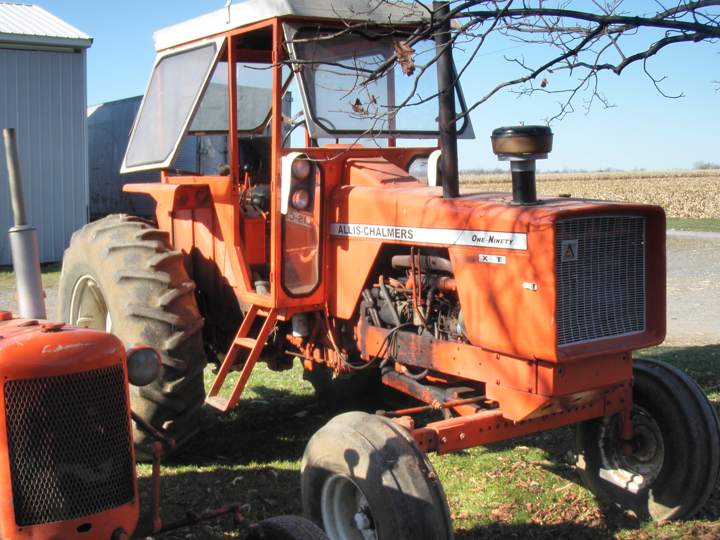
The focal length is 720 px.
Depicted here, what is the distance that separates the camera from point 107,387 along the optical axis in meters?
2.41

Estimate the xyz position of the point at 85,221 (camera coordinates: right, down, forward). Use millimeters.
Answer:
(-5653, -994, 14932)

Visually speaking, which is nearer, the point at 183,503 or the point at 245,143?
the point at 183,503

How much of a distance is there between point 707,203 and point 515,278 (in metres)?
27.0

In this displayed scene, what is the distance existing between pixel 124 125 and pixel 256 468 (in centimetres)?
1751

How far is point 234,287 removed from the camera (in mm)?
4599

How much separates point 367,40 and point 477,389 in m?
2.26

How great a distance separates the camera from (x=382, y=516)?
119 inches

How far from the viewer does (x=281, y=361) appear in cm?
485

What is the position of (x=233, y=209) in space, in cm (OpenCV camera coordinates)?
(-77, -37, 443)

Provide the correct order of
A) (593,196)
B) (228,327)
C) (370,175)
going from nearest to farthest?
(370,175)
(228,327)
(593,196)

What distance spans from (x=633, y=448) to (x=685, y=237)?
1710 cm

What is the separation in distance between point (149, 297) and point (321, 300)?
1009 mm

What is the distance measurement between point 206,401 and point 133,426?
0.45 m

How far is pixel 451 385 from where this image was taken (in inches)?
151

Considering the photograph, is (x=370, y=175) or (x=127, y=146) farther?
(x=127, y=146)

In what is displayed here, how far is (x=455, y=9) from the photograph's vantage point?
3225mm

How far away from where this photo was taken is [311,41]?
4013 mm

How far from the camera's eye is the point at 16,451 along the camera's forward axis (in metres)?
2.29

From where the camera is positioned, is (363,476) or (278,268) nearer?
(363,476)

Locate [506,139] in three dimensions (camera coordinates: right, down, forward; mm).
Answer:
(646, -573, 3169)

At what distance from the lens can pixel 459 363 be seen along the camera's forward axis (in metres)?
3.53

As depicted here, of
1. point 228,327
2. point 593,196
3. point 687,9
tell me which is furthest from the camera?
point 593,196
